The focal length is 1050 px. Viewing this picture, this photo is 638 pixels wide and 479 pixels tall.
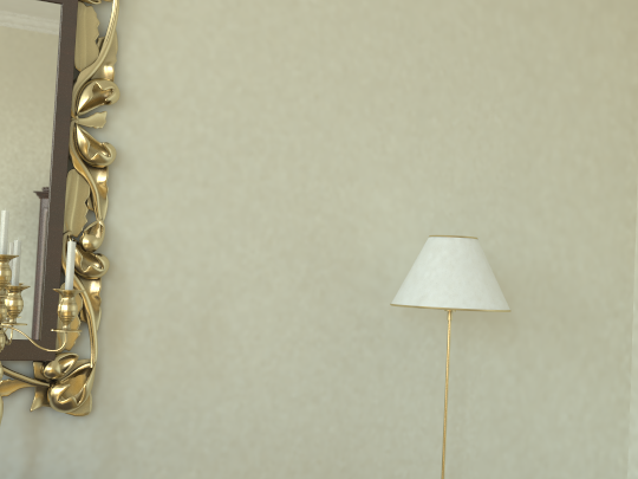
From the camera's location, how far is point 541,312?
12.9 feet

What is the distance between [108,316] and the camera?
3.09 m

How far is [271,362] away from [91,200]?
2.55 feet

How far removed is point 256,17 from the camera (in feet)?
10.9

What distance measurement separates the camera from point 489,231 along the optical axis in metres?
3.80

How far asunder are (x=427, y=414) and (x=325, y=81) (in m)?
1.20

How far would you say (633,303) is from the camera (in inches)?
164

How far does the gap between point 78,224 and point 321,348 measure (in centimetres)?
92

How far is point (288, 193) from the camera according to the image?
133 inches

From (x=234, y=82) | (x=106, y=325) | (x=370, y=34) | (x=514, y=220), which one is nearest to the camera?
(x=106, y=325)

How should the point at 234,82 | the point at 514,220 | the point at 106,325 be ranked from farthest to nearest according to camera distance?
the point at 514,220
the point at 234,82
the point at 106,325

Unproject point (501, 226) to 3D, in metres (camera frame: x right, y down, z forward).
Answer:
(0.67, -0.05, 3.83)

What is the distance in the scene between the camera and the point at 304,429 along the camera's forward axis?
341 cm

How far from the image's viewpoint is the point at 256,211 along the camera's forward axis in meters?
3.33

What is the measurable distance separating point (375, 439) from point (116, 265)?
1.08 meters

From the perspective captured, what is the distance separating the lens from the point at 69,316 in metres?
2.65

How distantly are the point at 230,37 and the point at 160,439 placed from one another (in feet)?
4.13

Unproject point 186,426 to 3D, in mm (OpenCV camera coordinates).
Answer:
(-404, 568, 3206)

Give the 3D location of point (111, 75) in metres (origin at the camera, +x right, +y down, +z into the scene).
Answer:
(-0.61, -0.48, 3.06)

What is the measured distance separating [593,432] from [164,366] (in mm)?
1792

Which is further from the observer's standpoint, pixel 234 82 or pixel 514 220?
pixel 514 220

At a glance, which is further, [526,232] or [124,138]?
[526,232]
